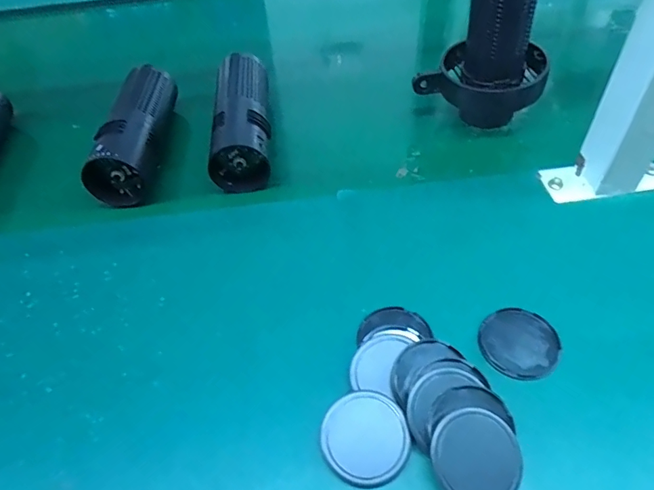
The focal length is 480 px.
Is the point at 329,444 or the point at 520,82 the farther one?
the point at 520,82

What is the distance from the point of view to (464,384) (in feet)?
0.927

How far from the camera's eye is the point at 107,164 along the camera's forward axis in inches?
16.40

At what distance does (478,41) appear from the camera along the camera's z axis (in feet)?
1.396

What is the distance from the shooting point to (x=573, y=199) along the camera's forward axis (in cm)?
39.8

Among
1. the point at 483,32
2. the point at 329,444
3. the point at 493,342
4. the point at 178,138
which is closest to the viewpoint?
the point at 329,444

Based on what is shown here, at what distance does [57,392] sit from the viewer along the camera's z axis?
321 millimetres

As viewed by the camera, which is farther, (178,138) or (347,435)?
(178,138)

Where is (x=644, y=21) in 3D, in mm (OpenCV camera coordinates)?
(209, -147, 313)

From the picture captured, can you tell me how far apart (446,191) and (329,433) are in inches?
9.51

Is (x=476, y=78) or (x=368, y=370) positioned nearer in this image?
(x=368, y=370)

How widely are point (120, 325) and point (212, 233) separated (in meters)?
0.100

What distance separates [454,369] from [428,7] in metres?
0.728

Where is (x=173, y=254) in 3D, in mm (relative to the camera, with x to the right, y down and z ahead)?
(-125, 8, 387)

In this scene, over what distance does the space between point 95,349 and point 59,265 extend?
97 mm

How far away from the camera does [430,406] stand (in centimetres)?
27.8

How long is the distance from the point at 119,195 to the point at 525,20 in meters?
0.399

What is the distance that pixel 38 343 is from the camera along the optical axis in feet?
1.116

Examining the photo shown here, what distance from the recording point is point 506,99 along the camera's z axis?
446 millimetres

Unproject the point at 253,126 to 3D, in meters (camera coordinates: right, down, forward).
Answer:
(-0.069, -0.111, 0.446)

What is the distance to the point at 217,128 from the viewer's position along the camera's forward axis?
0.435 m

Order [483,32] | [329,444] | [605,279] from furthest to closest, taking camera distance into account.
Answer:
[483,32], [605,279], [329,444]

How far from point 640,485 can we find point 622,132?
9.33 inches
